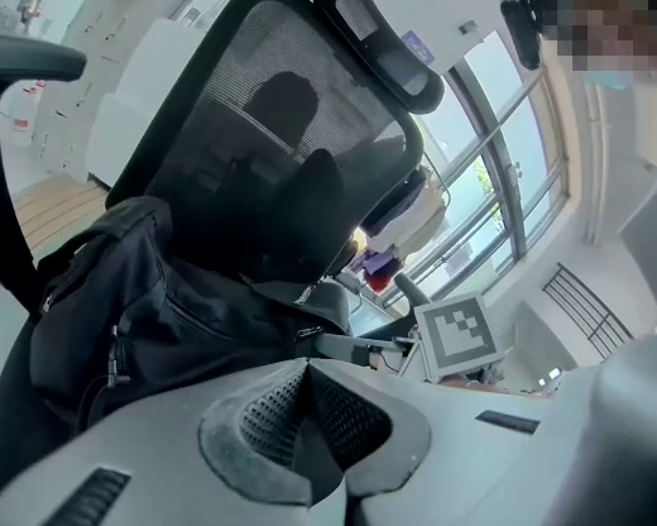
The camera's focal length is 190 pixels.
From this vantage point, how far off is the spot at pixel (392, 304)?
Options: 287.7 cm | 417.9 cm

287.7 cm

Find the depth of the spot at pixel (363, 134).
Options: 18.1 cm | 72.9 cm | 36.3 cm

36.3 cm

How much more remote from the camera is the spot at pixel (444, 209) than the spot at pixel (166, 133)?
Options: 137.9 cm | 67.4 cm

137.9 cm

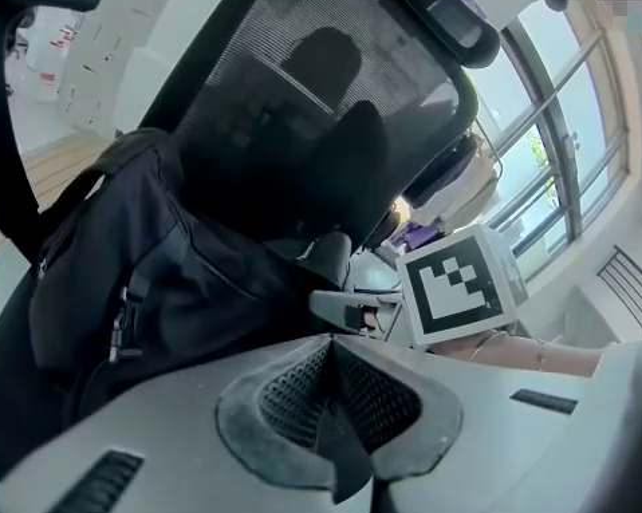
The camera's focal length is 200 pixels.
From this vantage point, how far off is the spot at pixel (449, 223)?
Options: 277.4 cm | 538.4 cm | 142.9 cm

142.9 cm

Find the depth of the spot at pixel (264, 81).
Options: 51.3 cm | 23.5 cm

23.5 cm

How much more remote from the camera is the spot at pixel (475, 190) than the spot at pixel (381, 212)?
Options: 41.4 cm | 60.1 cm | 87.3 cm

87.3 cm

